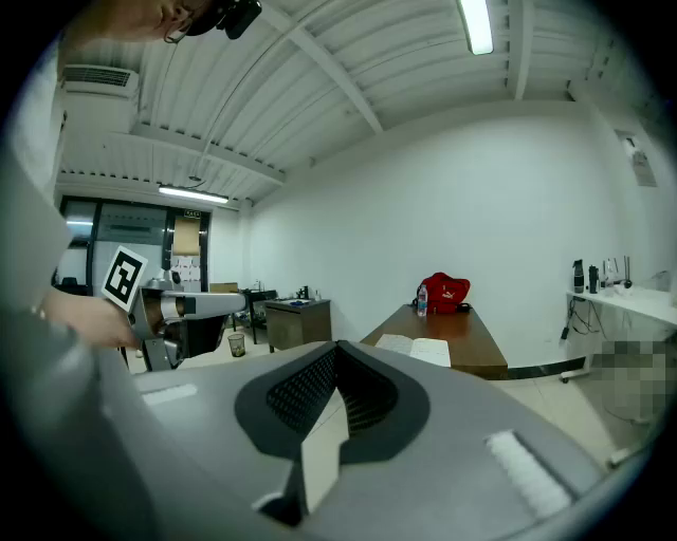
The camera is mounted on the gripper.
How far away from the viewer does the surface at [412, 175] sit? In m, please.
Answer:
Maybe 1.359 m.
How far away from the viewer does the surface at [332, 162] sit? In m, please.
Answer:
Maybe 1.940 m.
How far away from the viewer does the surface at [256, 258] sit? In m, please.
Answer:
Maybe 3.016 m.
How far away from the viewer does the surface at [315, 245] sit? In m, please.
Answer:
Maybe 2.074 m.
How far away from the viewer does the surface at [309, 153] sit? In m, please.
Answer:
Maybe 2.100 m.
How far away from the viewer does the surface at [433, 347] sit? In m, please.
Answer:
Maybe 0.556 m.
